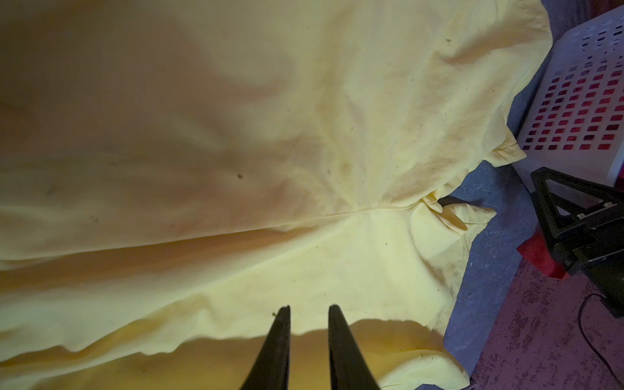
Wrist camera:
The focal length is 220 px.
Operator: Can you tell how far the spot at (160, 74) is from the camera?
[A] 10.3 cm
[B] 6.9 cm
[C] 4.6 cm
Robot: A
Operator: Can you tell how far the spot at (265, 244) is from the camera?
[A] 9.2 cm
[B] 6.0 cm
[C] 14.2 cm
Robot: C
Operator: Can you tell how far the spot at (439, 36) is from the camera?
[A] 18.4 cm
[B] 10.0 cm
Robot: A
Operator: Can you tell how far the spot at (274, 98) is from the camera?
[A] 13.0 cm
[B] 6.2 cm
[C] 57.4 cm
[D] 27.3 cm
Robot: A
